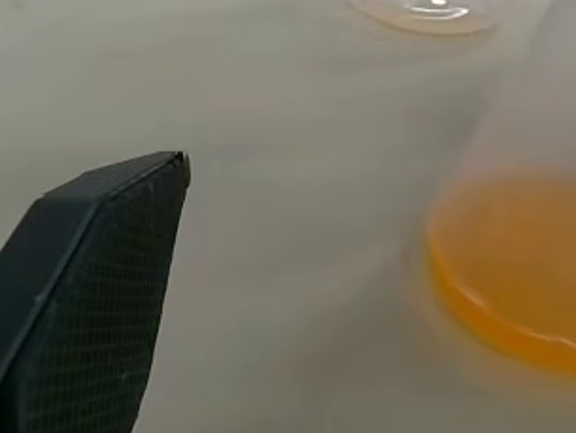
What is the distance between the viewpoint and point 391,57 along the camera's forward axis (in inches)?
13.05

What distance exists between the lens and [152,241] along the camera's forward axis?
9.0 centimetres

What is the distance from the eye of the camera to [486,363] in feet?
0.622

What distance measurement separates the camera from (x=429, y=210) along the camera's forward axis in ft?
0.774

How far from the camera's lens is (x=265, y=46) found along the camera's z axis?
33.2cm

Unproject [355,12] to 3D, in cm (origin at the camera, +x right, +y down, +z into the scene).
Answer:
(3.4, -10.4, 37.1)

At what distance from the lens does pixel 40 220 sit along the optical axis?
0.252 ft

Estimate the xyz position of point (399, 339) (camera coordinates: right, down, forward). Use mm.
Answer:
(29, 31, 195)

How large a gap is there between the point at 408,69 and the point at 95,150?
141 millimetres

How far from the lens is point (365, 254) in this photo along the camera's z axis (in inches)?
8.66

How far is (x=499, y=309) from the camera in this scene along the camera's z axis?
7.87 inches

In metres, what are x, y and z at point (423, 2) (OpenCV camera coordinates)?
(0.067, -0.107, 0.361)

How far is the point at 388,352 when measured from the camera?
191 millimetres
